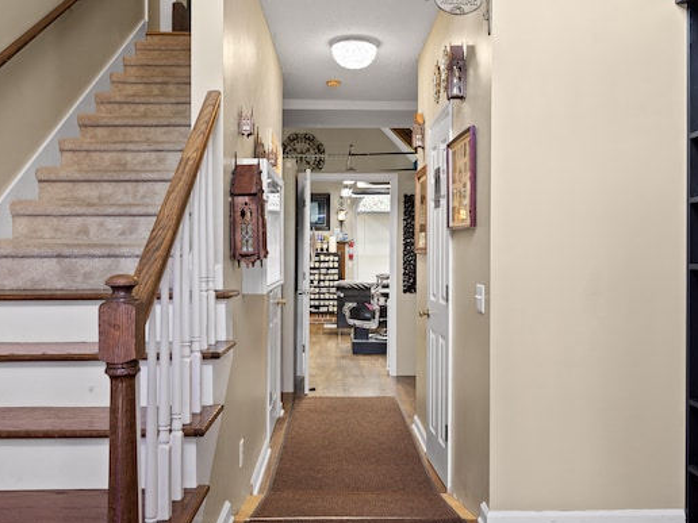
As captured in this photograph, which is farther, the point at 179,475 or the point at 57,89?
the point at 57,89

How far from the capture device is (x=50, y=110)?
125 inches

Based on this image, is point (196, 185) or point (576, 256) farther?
point (576, 256)

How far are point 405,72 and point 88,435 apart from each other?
4.02 m

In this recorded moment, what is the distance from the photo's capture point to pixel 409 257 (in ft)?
21.6

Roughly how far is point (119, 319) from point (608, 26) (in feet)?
7.26

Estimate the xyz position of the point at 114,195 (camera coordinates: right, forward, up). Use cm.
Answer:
(-122, 308, 34)

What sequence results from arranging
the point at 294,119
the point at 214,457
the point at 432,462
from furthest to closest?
the point at 294,119 → the point at 432,462 → the point at 214,457

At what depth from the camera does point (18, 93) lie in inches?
110

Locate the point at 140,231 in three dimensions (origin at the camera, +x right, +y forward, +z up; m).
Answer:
(-1.01, 2.87, 0.14)

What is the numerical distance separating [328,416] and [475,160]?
2990 millimetres

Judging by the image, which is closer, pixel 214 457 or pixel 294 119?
pixel 214 457

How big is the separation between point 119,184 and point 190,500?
1.87m

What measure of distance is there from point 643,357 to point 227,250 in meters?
1.79

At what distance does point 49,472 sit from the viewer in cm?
184

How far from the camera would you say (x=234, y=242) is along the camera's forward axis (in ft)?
8.43

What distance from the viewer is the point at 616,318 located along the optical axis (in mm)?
2393

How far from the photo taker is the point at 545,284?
2.39m

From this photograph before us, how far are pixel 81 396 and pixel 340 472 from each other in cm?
194

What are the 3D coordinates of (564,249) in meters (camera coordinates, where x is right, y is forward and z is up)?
(0.88, 2.39, 0.05)

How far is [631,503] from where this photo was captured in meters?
2.40

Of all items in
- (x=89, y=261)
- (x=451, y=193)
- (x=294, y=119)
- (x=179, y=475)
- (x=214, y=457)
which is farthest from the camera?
(x=294, y=119)

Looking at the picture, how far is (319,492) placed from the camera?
3.06m
